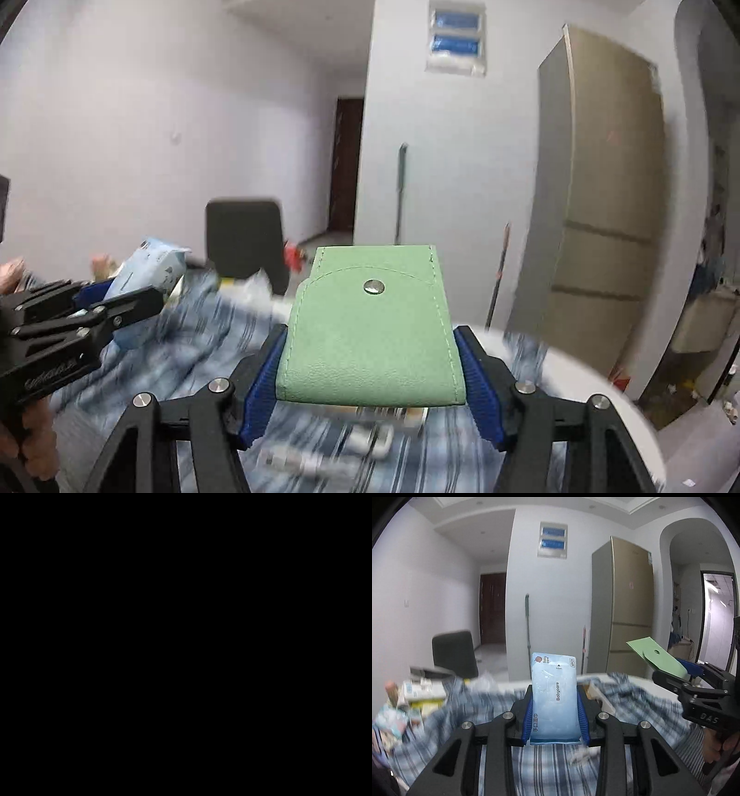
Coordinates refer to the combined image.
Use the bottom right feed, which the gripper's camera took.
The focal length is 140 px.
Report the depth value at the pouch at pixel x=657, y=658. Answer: Depth: 15.5 centimetres.
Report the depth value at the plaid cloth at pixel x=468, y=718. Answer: Depth: 30.6 centimetres.
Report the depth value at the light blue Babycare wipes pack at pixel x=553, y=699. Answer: Depth: 10.0 centimetres.
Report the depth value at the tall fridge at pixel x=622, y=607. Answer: Depth: 108.2 centimetres.
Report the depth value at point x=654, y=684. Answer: Depth: 57.1 centimetres.
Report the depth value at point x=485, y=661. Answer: Depth: 277.1 centimetres.
